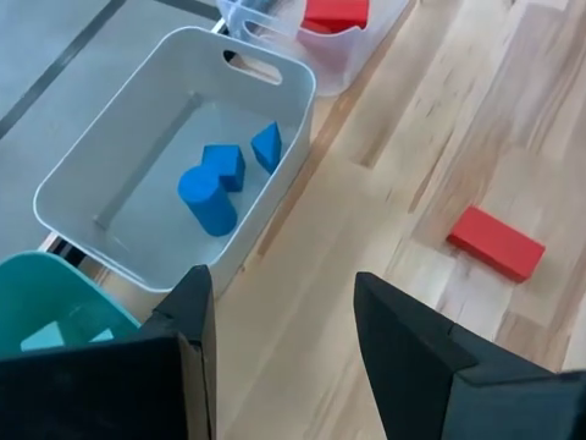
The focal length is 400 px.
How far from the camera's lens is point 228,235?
0.325 m

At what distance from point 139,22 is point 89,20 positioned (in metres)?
0.241

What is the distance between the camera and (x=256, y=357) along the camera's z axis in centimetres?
28.7

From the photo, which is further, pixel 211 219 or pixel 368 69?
pixel 368 69

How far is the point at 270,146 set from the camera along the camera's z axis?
0.320 metres

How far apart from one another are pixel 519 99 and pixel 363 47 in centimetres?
14.6

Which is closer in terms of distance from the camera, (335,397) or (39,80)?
(335,397)

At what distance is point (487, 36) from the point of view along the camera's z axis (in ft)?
1.263

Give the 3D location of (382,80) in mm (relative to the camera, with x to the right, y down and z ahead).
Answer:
(84, -132, 376)

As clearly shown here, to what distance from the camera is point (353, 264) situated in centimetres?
30.8

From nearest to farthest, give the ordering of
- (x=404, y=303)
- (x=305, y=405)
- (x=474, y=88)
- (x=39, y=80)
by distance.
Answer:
1. (x=404, y=303)
2. (x=305, y=405)
3. (x=474, y=88)
4. (x=39, y=80)

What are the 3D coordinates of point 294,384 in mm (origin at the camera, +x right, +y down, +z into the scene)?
(1, 116, 277)

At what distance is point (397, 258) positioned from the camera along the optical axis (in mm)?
307

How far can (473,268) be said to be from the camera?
0.978ft

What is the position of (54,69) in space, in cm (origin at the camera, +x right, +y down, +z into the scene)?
(-98.5, -62.2, 159.4)

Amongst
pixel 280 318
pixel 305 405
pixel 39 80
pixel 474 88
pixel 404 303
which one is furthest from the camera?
pixel 39 80

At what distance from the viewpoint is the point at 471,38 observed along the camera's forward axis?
15.17 inches

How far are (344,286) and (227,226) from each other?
0.104 m

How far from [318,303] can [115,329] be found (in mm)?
157

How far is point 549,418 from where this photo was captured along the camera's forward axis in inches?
1.61

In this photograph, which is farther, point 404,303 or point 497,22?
point 497,22

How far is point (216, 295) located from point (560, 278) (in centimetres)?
25.3

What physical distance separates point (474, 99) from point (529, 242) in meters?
0.142
